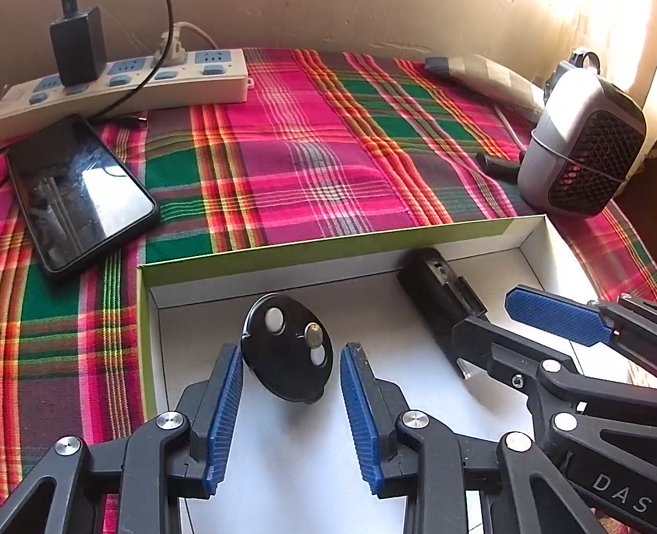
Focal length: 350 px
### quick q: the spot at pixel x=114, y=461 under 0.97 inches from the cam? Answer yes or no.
No.

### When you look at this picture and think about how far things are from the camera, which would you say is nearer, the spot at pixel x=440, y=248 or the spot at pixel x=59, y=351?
The spot at pixel x=59, y=351.

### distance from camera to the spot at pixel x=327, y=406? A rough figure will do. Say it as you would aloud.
Six inches.

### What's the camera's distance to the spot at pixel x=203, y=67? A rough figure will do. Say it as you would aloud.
Ten inches.

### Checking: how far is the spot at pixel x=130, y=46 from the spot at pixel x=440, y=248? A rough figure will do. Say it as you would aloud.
Sixteen inches.

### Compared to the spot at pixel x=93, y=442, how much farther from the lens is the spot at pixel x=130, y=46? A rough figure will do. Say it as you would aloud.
Eight inches.

